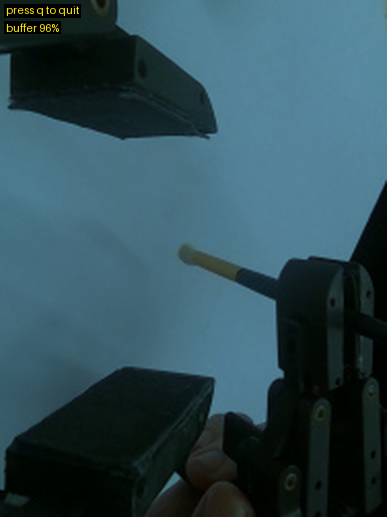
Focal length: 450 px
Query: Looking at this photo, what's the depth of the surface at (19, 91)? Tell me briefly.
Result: Estimated at 2.9 in.
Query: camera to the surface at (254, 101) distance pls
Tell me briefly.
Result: Close to 12.1 in.
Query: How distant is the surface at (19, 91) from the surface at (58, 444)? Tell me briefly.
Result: approx 2.4 in
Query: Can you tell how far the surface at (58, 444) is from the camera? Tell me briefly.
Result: Estimated at 3.1 in.
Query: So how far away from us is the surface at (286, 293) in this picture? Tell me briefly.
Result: Roughly 6.1 in from the viewpoint.
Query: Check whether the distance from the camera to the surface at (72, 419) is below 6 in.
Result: Yes.
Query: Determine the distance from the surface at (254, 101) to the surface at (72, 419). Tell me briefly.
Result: Roughly 10.6 in.
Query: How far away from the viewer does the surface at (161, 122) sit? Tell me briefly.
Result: About 3.6 in from the camera.
